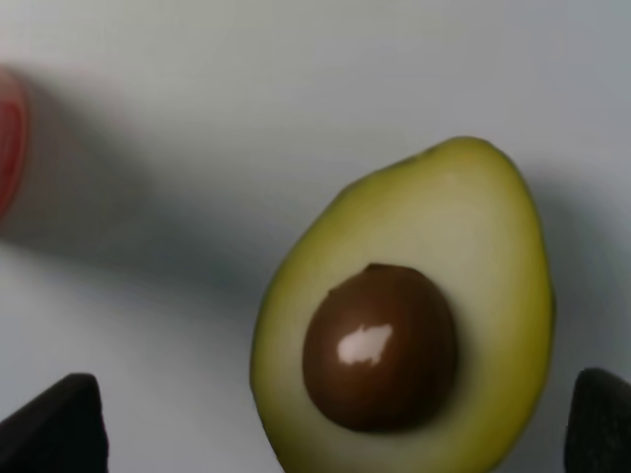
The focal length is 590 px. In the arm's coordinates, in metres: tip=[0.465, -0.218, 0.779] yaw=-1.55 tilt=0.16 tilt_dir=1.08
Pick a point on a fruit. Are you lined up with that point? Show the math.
Fruit: at (401, 347)
Where the gripper would land: (341, 361)
Error right in the image ≈ 0.013 m
Error up in the image ≈ 0.005 m
Image right, in the arm's axes = (cos(yaw), sin(yaw)) = (cos(-1.55), sin(-1.55)) = (0.021, -1.000)
Image up, in the arm's axes = (-sin(yaw), cos(yaw)) = (1.000, 0.021)
Move = error right × image right + error up × image up = 0.013 × (0.021, -1.000) + 0.005 × (1.000, 0.021) = (0.005, -0.013) m
Target = tip + move = (0.465, -0.218) + (0.005, -0.013) = (0.470, -0.231) m
Length of the move = √(0.005² + (-0.013)²) = 0.014 m
Lined up (within 0.02 m)? 0.014 < 0.02, so yes
